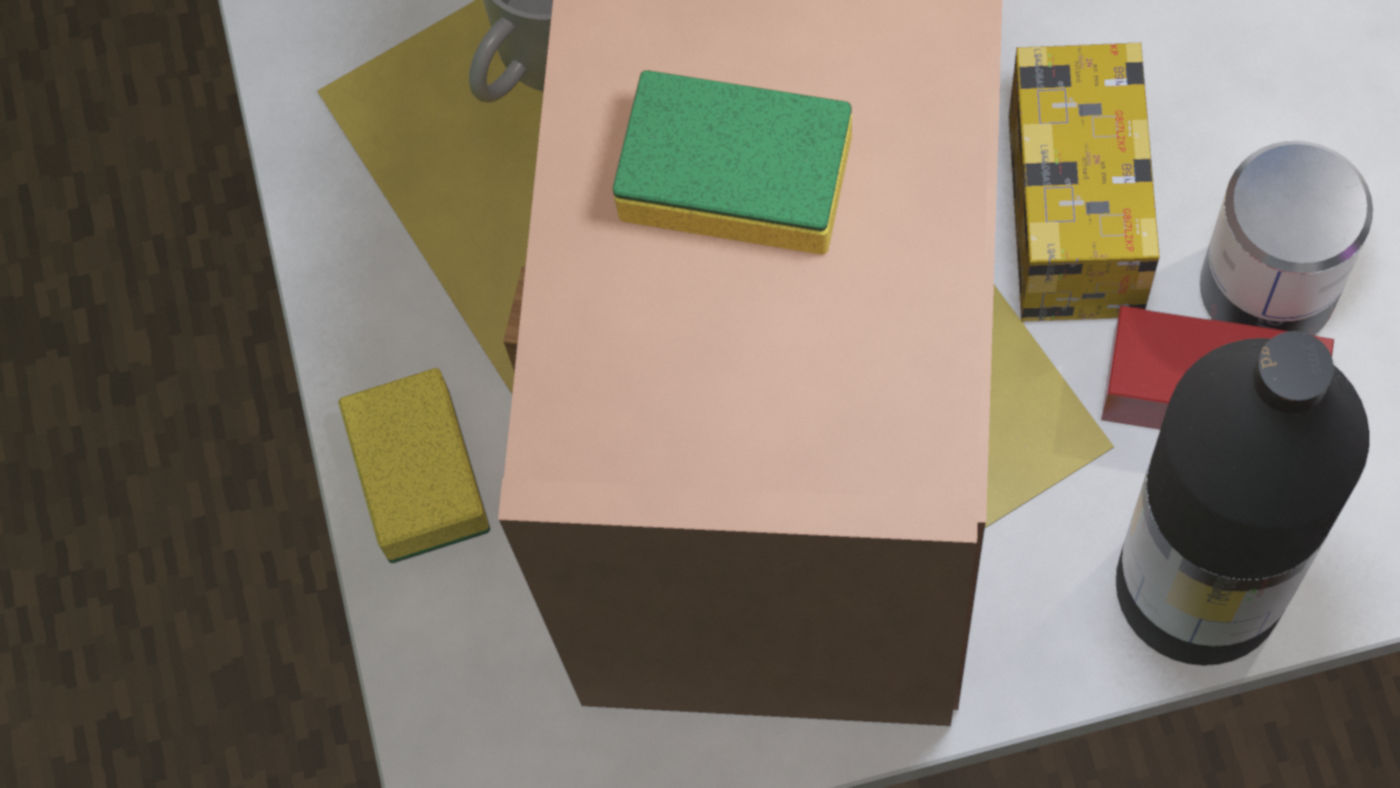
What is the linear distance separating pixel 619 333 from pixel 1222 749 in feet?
3.933

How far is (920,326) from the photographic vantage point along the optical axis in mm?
1020

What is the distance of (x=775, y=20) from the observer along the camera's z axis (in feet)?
3.527

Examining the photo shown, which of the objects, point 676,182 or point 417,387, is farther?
point 417,387

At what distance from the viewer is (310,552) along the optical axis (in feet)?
7.199

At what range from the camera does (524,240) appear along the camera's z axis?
1392mm

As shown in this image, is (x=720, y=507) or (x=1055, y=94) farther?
(x=1055, y=94)

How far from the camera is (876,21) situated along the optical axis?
3.516 feet

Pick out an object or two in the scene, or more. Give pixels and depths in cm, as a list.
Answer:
- sponge [733, 161]: 101.9 cm
- can [1286, 238]: 124.8 cm

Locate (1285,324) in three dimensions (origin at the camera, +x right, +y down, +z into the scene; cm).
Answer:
(30.7, -3.6, 130.7)

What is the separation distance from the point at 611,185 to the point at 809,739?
36.5 cm

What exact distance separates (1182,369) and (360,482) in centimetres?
43.5

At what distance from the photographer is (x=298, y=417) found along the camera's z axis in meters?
2.241

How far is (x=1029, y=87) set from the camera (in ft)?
4.313

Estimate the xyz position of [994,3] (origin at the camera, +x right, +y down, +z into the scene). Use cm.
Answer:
(12.7, -16.8, 107.1)

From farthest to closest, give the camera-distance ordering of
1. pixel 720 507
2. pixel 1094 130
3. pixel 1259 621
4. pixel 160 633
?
pixel 160 633, pixel 1094 130, pixel 1259 621, pixel 720 507

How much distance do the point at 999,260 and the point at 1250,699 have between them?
84.9cm

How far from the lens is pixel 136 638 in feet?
7.139
